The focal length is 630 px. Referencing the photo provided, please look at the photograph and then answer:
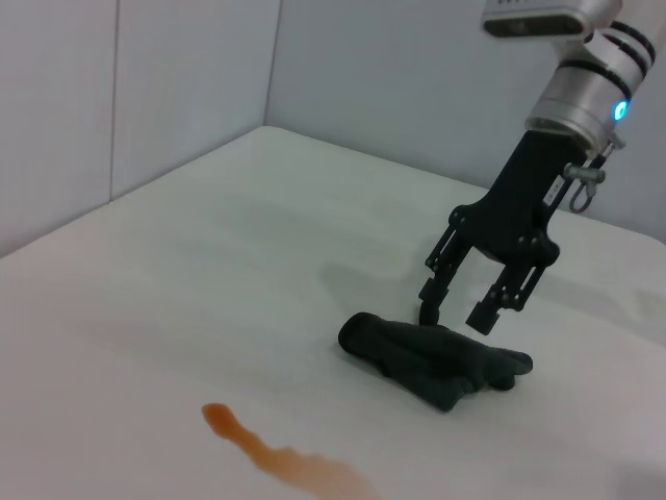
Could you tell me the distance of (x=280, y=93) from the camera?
3.137 feet

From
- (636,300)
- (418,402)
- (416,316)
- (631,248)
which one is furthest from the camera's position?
(631,248)

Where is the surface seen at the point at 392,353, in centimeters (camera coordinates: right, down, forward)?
(5.1, 7.7, 48.6)

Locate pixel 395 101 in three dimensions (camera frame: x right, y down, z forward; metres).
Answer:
(0.099, -0.217, 0.909)

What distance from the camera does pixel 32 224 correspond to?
1.826ft

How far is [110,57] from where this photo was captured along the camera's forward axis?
0.577m

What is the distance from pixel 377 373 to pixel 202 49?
1.447 ft

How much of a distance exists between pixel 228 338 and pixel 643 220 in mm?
648

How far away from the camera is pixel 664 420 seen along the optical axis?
1.693 ft

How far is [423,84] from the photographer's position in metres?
0.888

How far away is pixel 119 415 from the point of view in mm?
406

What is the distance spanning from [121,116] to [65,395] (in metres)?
0.310

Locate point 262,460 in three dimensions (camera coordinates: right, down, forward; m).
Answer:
(-0.040, 0.129, 0.395)

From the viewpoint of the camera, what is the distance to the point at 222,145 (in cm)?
86.6

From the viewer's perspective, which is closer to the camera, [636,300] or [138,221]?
[138,221]

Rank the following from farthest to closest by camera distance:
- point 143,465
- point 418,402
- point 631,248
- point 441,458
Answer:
point 631,248 → point 418,402 → point 441,458 → point 143,465

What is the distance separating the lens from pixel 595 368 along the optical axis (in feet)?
1.849

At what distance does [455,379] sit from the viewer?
47.7 cm

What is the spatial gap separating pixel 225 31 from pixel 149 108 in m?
0.165

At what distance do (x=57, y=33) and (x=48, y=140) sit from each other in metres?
0.087

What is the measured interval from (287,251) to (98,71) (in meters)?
0.239

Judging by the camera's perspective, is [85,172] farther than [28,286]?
Yes
